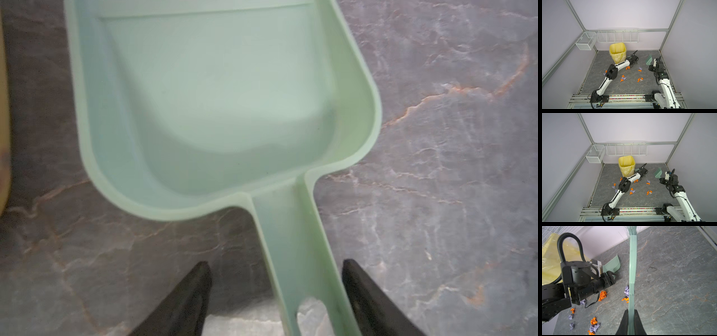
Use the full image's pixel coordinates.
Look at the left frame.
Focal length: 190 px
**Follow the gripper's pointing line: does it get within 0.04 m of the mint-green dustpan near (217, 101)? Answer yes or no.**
No.

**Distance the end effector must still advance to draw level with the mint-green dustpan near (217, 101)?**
About 5.7 cm along the axis.

